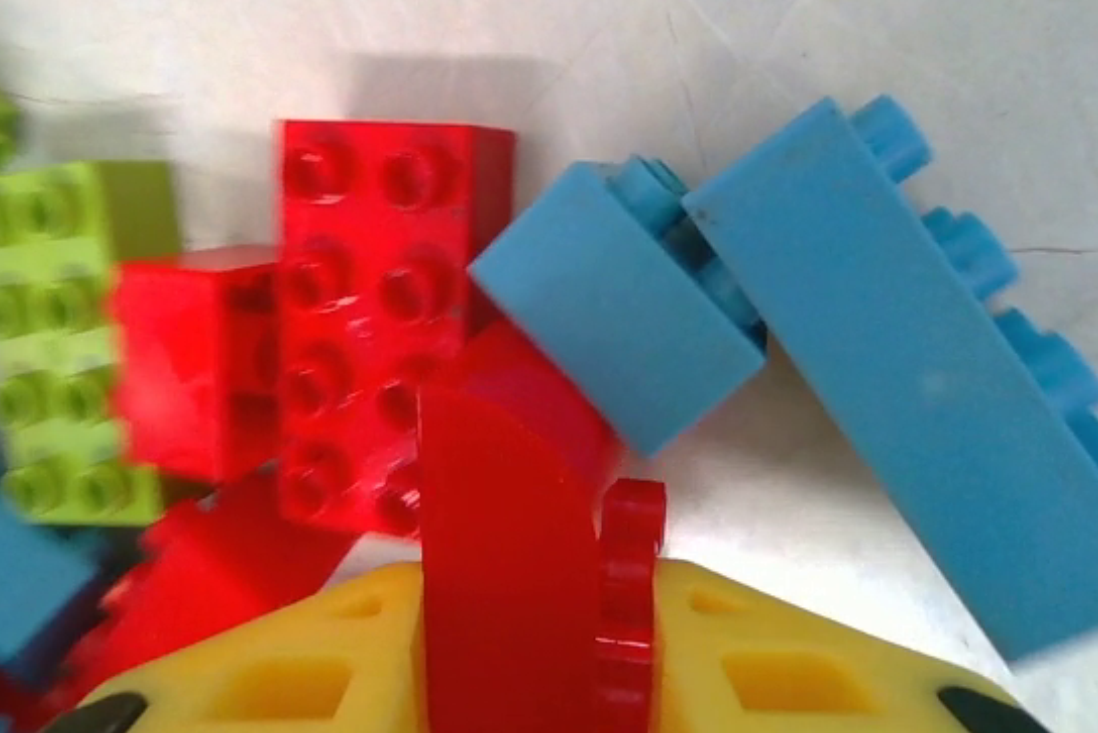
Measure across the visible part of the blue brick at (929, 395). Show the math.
Actual size ≈ 2.5 cm
Edges: (857, 448), (1031, 323)
Apparent size = √((1031 - 857)² + (448 - 323)²) = 214 px
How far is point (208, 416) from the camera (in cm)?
11.5
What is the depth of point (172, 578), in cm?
12.2
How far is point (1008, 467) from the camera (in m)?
0.08
